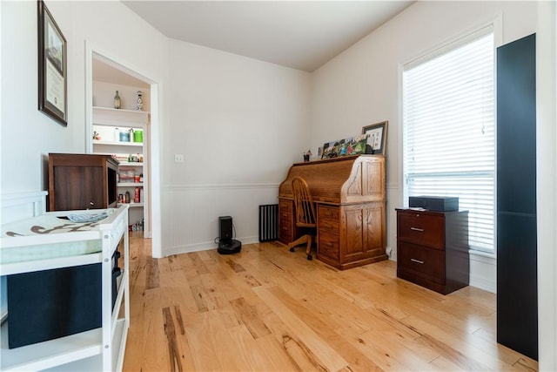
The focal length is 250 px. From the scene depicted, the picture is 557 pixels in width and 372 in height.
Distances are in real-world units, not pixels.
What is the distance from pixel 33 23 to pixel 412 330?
9.37 ft

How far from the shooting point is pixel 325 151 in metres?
3.64

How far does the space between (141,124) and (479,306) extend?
4837 millimetres

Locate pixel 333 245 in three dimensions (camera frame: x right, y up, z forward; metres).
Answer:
(0.59, -0.63, 2.62)

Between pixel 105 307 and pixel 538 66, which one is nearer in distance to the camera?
pixel 105 307

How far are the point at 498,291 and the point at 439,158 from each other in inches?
54.4

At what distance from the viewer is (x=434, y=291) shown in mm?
2006

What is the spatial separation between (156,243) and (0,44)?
7.75 feet

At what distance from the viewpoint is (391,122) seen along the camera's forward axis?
282 cm

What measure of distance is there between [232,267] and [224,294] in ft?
2.07

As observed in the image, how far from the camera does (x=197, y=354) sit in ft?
4.31

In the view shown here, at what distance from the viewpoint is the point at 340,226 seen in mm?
2543

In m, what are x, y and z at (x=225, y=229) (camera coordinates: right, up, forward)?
(-0.71, -0.58, 3.30)

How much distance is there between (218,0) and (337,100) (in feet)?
6.40

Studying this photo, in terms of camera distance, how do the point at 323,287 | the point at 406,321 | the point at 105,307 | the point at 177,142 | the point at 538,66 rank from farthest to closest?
the point at 177,142
the point at 323,287
the point at 406,321
the point at 538,66
the point at 105,307

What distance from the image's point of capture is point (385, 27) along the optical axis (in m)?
2.87

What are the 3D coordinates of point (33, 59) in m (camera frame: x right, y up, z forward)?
(-1.40, 0.72, 1.40)

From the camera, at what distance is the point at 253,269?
2564 mm

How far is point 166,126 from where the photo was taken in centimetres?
309

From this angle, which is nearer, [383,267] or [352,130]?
[383,267]

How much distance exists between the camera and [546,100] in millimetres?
1096

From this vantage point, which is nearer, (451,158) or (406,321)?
(406,321)

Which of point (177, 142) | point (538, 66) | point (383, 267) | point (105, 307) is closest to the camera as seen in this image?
point (105, 307)
